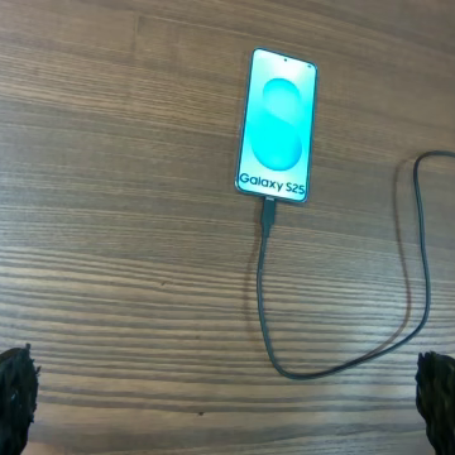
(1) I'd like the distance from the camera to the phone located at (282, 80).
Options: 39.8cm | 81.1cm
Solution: 39.8cm
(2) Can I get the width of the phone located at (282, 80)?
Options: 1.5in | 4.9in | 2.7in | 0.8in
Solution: 2.7in
